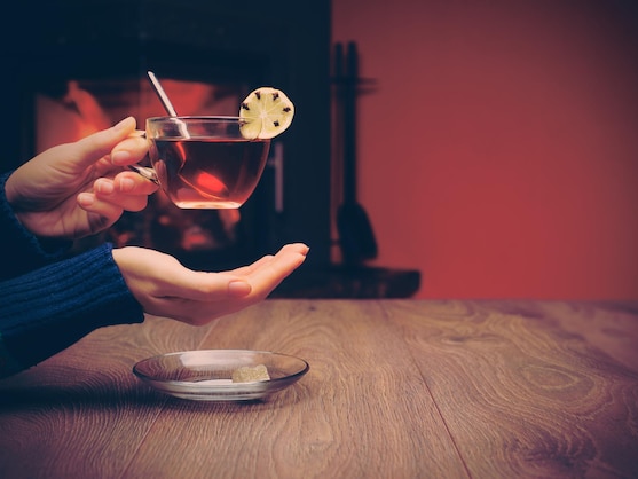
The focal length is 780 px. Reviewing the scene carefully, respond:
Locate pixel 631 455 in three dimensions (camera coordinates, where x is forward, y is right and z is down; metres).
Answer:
(0.57, 0.23, 0.16)

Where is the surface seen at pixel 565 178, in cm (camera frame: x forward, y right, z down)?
(324, 103, -26)

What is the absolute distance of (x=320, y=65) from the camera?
333cm

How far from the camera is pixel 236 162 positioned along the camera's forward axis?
780 millimetres

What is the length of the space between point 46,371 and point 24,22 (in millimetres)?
2270

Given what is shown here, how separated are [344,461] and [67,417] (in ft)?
0.83

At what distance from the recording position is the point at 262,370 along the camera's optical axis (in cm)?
72

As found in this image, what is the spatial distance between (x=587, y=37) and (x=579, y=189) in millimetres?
624

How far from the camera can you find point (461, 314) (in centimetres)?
119

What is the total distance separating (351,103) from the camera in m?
3.29

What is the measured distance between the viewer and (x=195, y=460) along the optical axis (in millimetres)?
549

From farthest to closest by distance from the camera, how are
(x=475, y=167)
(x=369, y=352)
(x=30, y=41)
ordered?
(x=475, y=167)
(x=30, y=41)
(x=369, y=352)

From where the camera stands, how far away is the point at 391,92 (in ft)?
11.0

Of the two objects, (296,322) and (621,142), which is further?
(621,142)

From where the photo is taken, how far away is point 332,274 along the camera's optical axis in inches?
125

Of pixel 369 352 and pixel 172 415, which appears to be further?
pixel 369 352

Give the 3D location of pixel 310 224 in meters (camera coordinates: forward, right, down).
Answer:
(3.33, -0.03, -0.07)

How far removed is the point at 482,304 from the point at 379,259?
84.2 inches

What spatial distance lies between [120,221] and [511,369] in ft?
7.10

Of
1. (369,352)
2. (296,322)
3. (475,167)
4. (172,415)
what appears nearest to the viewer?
(172,415)

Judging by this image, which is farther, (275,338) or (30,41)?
(30,41)

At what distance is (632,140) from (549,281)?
671 mm

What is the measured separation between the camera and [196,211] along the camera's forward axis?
290 cm
